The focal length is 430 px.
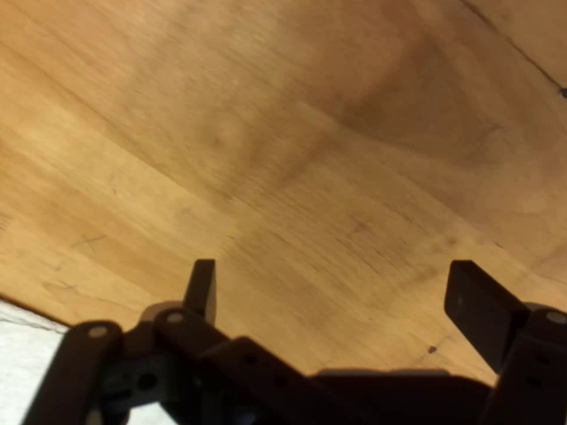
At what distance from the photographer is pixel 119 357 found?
0.10 metres

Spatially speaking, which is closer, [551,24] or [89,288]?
[551,24]

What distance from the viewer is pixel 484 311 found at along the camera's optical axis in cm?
14.1

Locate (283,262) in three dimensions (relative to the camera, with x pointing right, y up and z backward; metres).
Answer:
(0.000, -0.030, -0.259)

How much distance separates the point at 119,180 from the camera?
0.770 ft

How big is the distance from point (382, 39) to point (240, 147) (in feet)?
0.28

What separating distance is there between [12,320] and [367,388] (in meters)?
0.26

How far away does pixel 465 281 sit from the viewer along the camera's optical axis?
0.15m

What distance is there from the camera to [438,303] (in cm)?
27.3

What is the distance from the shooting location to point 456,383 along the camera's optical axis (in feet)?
0.32

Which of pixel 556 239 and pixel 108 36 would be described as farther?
pixel 556 239

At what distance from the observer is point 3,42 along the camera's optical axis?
0.20 metres

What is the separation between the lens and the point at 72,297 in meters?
0.27

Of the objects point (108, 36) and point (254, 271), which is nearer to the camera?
point (108, 36)

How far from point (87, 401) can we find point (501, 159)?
220 mm

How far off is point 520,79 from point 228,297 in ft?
0.64

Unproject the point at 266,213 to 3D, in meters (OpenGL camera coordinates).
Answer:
(-0.010, -0.001, -0.245)

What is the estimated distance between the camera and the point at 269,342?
0.29 metres

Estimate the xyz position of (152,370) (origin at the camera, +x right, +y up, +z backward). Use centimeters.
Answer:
(-3.4, -4.1, -11.1)

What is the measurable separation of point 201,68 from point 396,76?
0.09 m

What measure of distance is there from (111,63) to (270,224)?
0.386 ft

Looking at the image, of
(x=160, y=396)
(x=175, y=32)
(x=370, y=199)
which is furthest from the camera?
(x=370, y=199)

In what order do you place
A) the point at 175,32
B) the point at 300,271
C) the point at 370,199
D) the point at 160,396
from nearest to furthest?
the point at 160,396
the point at 175,32
the point at 370,199
the point at 300,271
